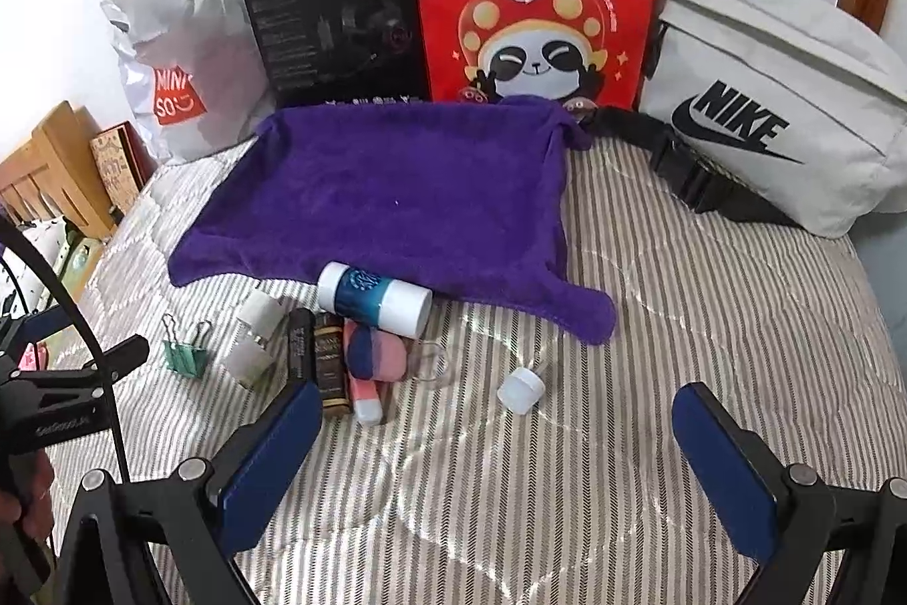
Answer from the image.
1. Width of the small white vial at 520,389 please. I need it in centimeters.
2.5cm
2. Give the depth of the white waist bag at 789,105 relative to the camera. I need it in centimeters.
27.6cm
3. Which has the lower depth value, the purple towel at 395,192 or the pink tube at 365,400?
The pink tube
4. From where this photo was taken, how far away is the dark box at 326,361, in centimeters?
26.0cm
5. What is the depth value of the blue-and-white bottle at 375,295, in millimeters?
260mm
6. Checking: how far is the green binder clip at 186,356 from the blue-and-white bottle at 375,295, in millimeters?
181mm
